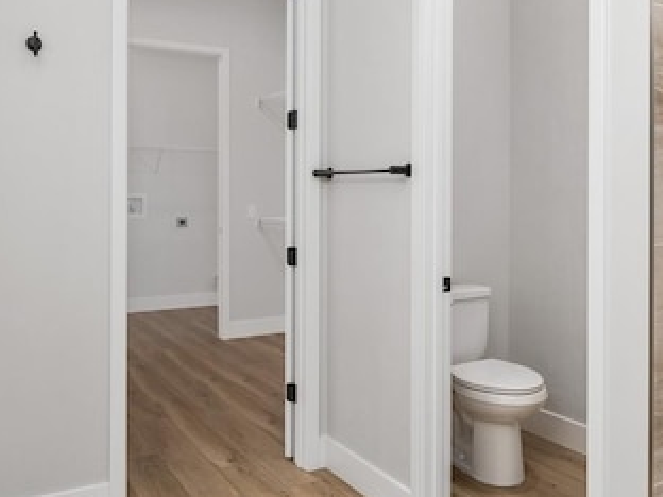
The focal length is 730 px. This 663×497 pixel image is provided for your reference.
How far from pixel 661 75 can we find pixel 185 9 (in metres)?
4.63

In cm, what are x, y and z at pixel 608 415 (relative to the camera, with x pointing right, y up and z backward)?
(65, -39, -165)

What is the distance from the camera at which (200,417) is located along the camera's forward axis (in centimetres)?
376

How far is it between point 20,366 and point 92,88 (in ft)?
3.08

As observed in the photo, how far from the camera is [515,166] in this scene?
337 cm

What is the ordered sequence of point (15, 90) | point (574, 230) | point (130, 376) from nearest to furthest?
point (15, 90) → point (574, 230) → point (130, 376)

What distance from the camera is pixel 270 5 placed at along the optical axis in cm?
577

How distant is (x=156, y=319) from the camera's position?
6.37 m

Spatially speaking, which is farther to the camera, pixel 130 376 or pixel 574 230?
pixel 130 376

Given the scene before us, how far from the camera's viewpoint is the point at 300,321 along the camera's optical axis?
3.06m

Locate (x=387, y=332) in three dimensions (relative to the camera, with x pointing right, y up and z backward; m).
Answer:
(0.21, -0.29, -2.62)

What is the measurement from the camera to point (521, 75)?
330cm

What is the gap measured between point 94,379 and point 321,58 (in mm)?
1452

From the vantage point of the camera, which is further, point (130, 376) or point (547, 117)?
point (130, 376)

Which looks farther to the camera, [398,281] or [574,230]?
[574,230]

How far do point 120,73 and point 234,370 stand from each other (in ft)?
8.06

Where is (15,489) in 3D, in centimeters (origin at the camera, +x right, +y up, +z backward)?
(-99, -76, -257)

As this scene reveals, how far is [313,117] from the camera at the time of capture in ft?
9.63

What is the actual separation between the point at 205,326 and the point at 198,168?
65.8 inches

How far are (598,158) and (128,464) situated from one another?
7.83 feet

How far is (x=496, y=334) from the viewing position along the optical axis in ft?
11.3

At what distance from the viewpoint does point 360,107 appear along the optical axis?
107 inches

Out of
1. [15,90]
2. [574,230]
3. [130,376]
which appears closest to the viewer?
[15,90]
